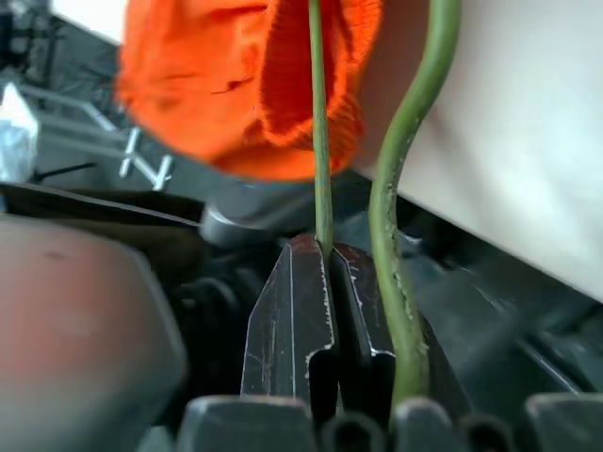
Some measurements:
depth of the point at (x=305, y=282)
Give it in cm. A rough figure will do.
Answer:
~7 centimetres
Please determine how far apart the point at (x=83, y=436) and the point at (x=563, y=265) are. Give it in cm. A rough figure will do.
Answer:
~22 centimetres
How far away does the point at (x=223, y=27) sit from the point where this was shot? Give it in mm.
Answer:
~221 millimetres
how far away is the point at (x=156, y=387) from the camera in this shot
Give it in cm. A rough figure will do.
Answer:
~21 centimetres
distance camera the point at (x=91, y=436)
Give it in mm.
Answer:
~179 millimetres
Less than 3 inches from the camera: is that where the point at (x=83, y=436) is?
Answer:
no
